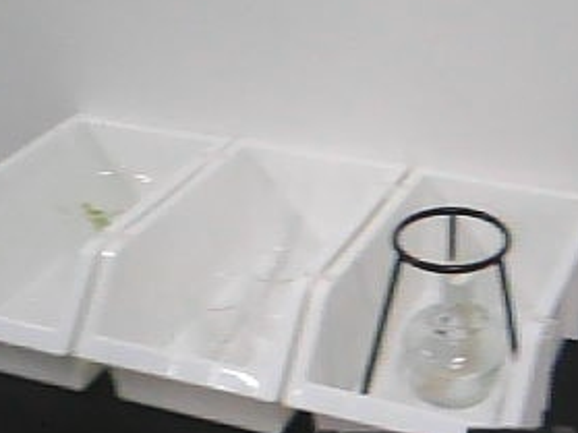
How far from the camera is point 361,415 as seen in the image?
0.641 m

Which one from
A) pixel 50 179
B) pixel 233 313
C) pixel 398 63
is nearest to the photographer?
pixel 398 63

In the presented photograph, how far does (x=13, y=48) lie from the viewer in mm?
936

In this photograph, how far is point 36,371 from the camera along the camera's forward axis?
789mm

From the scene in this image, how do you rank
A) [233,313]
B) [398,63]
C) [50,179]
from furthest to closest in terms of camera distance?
[50,179] → [233,313] → [398,63]

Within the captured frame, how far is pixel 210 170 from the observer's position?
0.828 meters

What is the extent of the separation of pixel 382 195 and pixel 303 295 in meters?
0.141

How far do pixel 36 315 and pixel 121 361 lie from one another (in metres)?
0.174

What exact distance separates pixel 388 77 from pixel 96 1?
25.5cm

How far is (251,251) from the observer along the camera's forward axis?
86.9 cm

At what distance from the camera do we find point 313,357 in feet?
2.178

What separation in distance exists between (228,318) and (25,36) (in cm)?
30.8

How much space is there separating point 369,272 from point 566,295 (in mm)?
137

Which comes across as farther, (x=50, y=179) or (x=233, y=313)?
(x=50, y=179)

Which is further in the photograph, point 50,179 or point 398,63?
point 50,179

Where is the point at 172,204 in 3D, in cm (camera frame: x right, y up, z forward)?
(-8.6, 0.9, 78.9)

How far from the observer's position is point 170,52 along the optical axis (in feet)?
2.833

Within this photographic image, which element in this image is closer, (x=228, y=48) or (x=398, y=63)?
(x=398, y=63)

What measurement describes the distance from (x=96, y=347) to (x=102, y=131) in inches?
10.28

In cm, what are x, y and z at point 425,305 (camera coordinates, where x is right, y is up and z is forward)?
(9.4, -6.2, 70.6)

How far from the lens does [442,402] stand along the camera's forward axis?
71.7cm

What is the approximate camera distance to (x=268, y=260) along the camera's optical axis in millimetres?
872

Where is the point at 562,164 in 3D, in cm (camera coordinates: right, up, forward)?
(20.5, 3.9, 75.3)
